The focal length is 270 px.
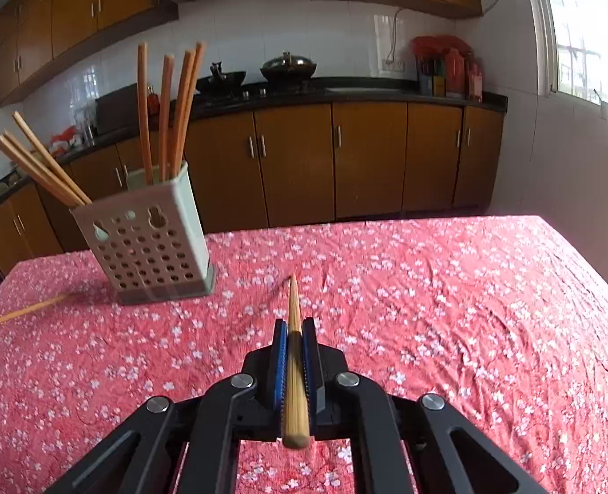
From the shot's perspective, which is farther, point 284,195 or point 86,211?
point 284,195

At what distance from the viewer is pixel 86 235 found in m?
0.227

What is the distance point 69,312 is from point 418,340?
445 mm

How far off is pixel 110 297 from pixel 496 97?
210.2cm

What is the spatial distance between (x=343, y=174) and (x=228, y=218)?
2.251 ft

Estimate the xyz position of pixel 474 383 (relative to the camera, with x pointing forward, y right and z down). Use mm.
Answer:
(184, 152, 117)

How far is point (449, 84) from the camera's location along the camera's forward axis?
1380 mm

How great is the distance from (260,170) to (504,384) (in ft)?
4.487

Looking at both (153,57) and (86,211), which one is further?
(153,57)

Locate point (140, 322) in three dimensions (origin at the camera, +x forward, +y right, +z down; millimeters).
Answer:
(267, -189, 86)

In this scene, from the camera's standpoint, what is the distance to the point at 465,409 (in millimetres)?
166

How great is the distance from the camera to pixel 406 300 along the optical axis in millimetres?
281

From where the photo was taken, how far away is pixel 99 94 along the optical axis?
1.373m

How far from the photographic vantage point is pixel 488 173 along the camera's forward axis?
149.9cm

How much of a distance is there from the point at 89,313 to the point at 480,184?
6.598 ft

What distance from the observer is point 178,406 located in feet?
0.219

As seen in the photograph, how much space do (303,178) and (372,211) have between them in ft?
1.527

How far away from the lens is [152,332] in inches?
10.06

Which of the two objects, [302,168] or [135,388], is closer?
[135,388]

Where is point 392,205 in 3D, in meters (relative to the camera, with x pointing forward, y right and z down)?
(1.583, 0.534, -0.249)

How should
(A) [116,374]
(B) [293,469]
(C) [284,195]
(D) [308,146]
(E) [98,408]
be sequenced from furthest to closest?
(C) [284,195], (D) [308,146], (A) [116,374], (E) [98,408], (B) [293,469]

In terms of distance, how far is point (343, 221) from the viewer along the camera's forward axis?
1617 millimetres

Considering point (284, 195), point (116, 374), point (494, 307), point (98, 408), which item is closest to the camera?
point (98, 408)
